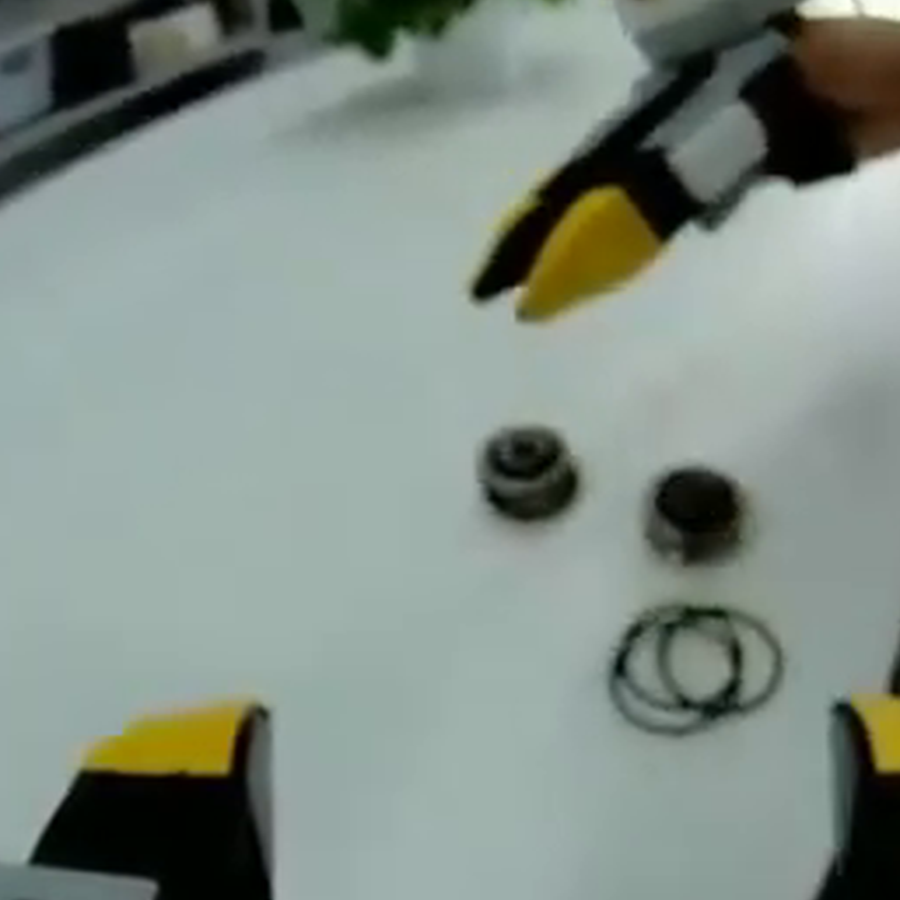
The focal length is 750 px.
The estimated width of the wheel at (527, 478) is 4 centimetres.
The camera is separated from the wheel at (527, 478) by 31 centimetres.
